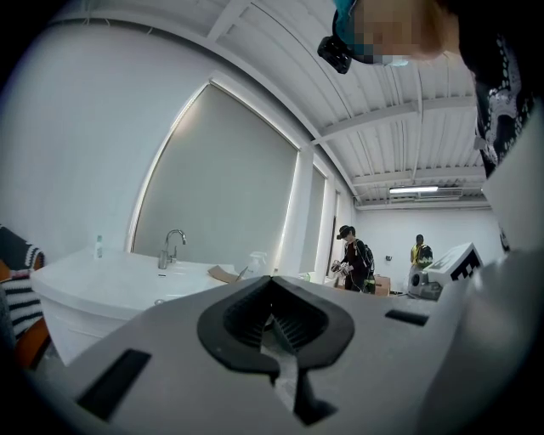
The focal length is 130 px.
Prompt: ok so the surface at x=274, y=160 and the surface at x=241, y=242, which one is further away from the camera in this shot
Use a full sentence.
Response: Between the surface at x=241, y=242 and the surface at x=274, y=160, the one that lies farther from the camera is the surface at x=274, y=160.

Prompt: The surface at x=274, y=160 and the surface at x=290, y=148: distance? Use a full sentence.
Response: Taking depth into account, the surface at x=274, y=160 and the surface at x=290, y=148 are 1.5 feet apart.

Prompt: Report the depth value at the surface at x=331, y=255. Use a full sentence.
Response: The distance between the lens and the surface at x=331, y=255 is 9.8 feet.

Prompt: Depth estimate for the surface at x=369, y=188, please. Use a full sentence.
Response: The distance from the camera to the surface at x=369, y=188 is 10.1 feet.

